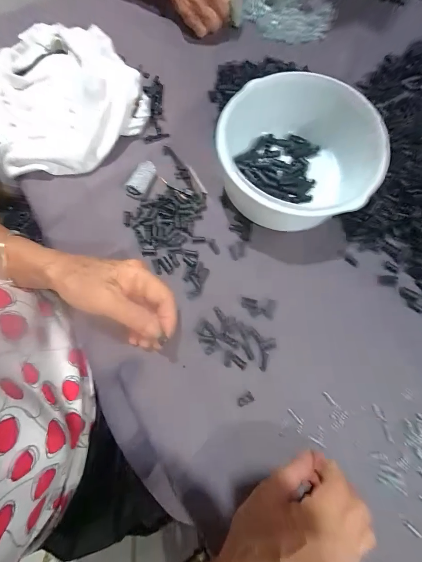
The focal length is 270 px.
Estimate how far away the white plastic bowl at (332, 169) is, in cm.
29.8
